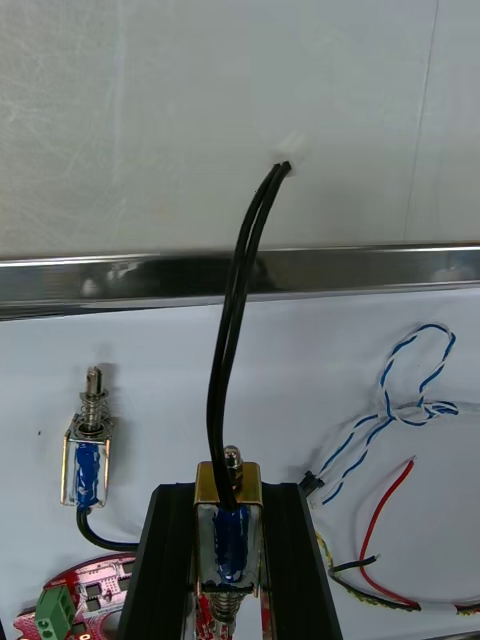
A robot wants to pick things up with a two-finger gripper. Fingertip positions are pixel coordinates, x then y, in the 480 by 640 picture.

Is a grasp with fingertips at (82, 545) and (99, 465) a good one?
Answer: No

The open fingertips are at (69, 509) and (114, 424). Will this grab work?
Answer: No

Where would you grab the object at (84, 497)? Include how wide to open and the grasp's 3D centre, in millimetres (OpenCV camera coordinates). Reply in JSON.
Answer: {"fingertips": [[33, 476], [147, 459]], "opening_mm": 42, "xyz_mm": [-52, 59, 146]}

